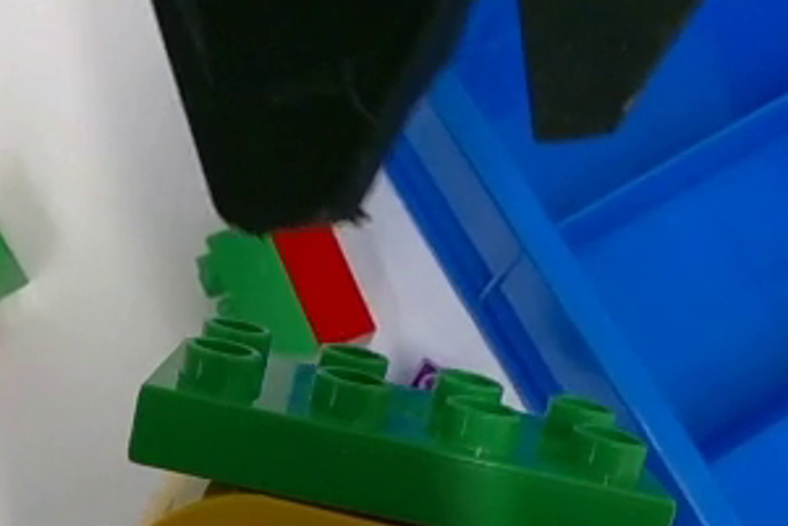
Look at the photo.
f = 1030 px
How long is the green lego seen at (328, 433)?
About 2.4 inches
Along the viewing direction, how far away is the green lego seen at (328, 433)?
About 4.6 inches
